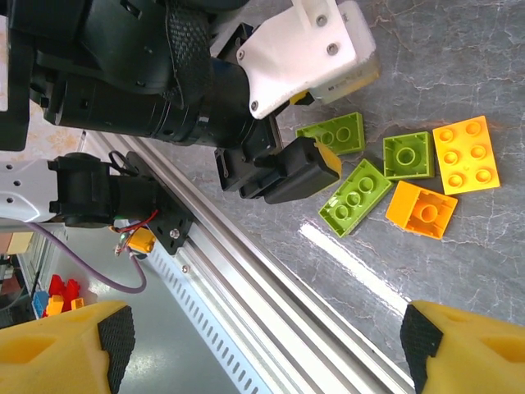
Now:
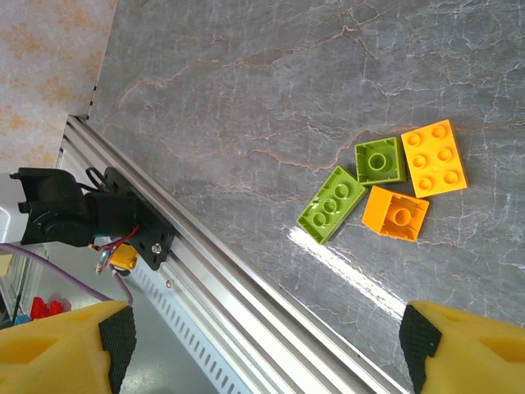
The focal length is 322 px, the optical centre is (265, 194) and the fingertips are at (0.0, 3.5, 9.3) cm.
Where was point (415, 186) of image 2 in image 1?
[444, 183]
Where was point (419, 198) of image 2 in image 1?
[448, 195]
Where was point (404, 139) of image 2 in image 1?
[435, 135]
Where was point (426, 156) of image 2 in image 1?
[458, 152]
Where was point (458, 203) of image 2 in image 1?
[488, 202]
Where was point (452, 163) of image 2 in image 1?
[485, 161]
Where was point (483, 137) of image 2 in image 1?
[520, 135]
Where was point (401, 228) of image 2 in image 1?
[426, 225]
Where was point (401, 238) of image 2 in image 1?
[426, 235]
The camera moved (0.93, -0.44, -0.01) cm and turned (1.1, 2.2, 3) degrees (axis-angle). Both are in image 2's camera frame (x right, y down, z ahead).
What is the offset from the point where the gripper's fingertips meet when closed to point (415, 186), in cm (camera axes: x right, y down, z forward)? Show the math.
In image 1: (444, 183)
Lens distortion: small, but the shift is too small to rely on once the turn is undone
Depth ≈ 22.5 cm
Right of the camera = (x − centre x) × depth / focal length = (415 − 265) × 22.5 / 322 = 10.5 cm
Down from the camera = (y − centre y) × depth / focal length = (186 − 194) × 22.5 / 322 = -0.6 cm
From the fingertips = (right, down, depth) − fingertips = (10.5, -0.6, 22.5) − (0.0, 3.5, 9.3) = (10.5, -4.1, 13.2) cm
Between the fingers? no
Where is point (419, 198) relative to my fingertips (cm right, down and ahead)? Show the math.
In image 1: (448, 195)
Lens distortion: small, but the shift is too small to rely on once the turn is undone
Depth ≈ 23.2 cm
Right of the camera = (x − centre x) × depth / focal length = (419 − 265) × 23.2 / 322 = 11.1 cm
Down from the camera = (y − centre y) × depth / focal length = (198 − 194) × 23.2 / 322 = 0.3 cm
From the fingertips = (right, down, depth) − fingertips = (11.1, 0.3, 23.2) − (0.0, 3.5, 9.3) = (11.1, -3.2, 13.9) cm
Between the fingers? no
